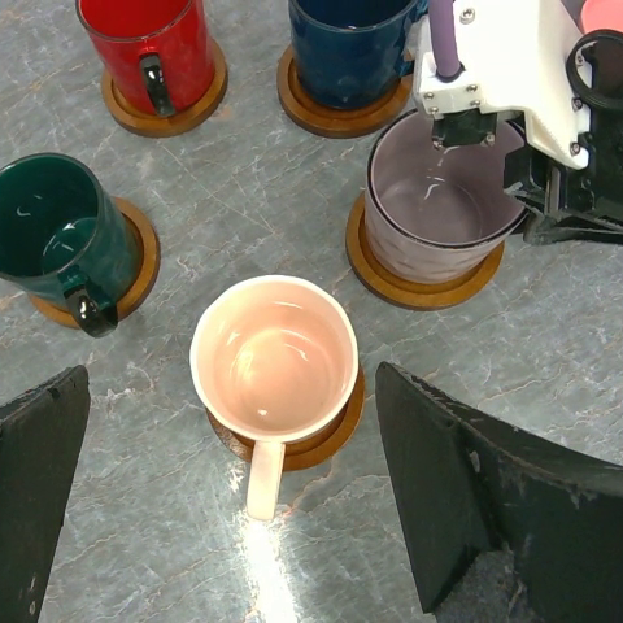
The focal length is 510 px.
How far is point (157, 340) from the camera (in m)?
0.379
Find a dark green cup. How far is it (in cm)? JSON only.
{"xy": [49, 232], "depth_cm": 38.7}
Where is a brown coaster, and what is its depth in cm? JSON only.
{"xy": [153, 126], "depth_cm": 42.1}
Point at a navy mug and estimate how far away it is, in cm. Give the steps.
Location: (349, 44)
Edge pixels: (293, 55), (403, 55)
Size in pixels = 403 - 293 = 110 px
Physical size ≈ 7.8 cm
Distance = focal length · physical size / size in pixels = 510 · 7.8 / 110 = 36.2 cm
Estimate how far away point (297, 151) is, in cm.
40.9
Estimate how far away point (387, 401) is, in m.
0.136
